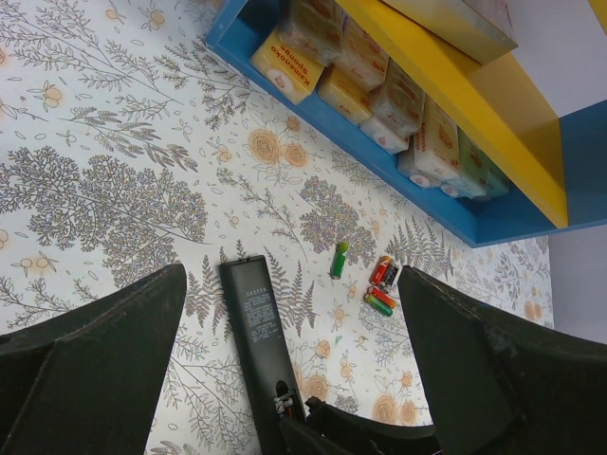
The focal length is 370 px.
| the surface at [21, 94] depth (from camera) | 0.268 m |
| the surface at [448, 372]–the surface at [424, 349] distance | 0.019 m |
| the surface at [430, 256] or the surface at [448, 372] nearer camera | the surface at [448, 372] |
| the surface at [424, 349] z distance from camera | 0.121 m |
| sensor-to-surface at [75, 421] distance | 0.077 m |
